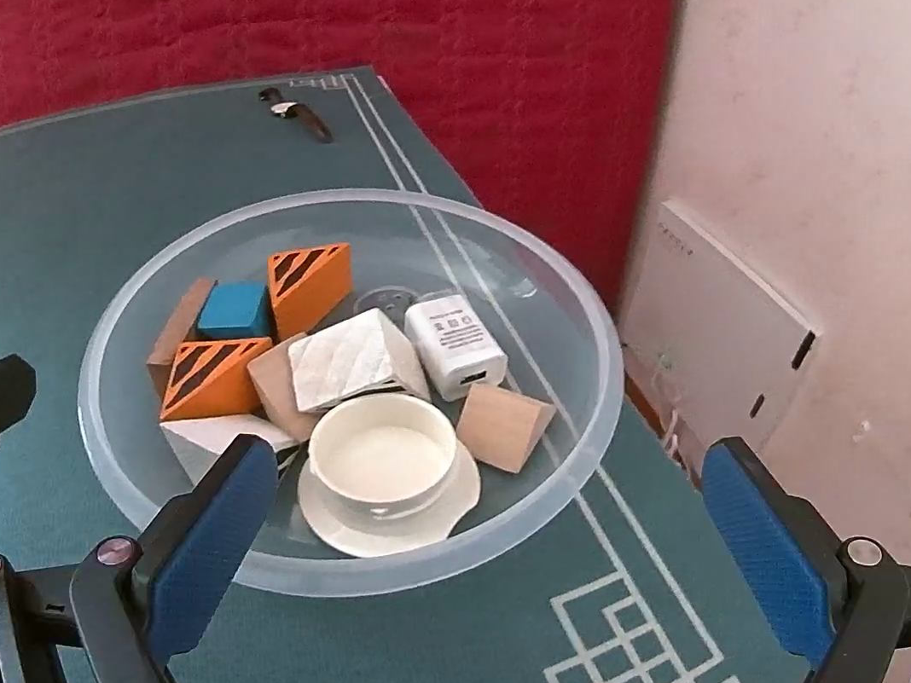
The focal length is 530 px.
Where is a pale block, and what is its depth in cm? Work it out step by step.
Pixel: (501, 426)
Edges: (461, 414), (538, 441)
Size in the image = sqrt((538 - 461)^2 + (441 - 414)^2) = 82 px
Actual size ≈ 3.1 cm
Distance from the camera = focal length * actual size / size in the image = 530 * 3.1 / 82 = 20.0 cm
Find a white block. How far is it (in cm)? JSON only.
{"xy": [359, 354], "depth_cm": 18.8}
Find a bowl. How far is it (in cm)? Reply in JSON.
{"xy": [416, 245], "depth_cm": 29.3}
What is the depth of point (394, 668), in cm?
12.9
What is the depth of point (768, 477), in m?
0.086
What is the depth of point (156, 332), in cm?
20.9
